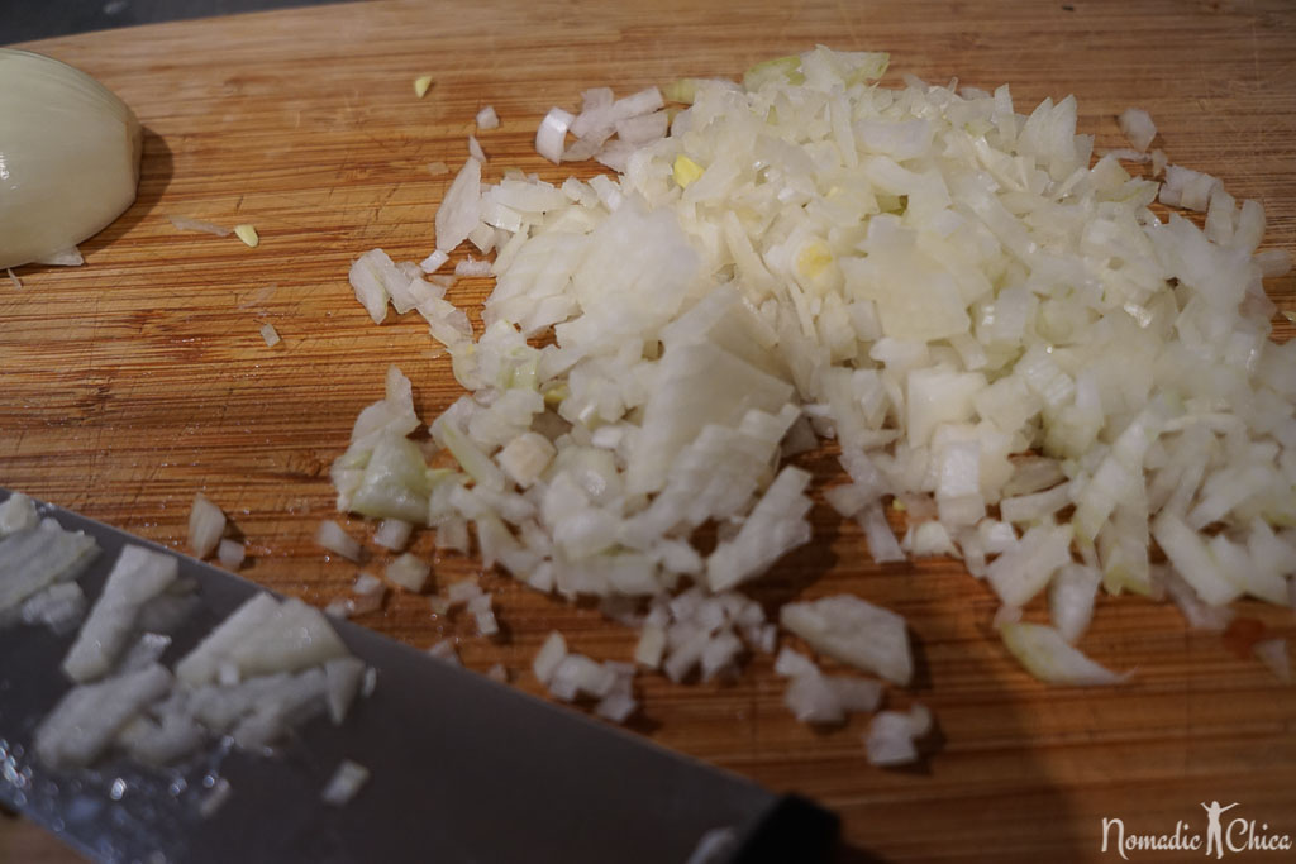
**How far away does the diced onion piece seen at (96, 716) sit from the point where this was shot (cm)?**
Maybe 17.3cm.

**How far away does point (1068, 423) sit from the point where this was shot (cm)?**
Maybe 20.0cm.

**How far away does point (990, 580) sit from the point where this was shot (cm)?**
Maybe 19.3cm.

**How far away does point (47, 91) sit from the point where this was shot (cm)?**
Maybe 24.3cm.

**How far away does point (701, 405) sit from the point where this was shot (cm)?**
Maybe 19.5cm.

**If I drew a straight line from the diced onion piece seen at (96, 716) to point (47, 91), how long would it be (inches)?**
5.4in or so.

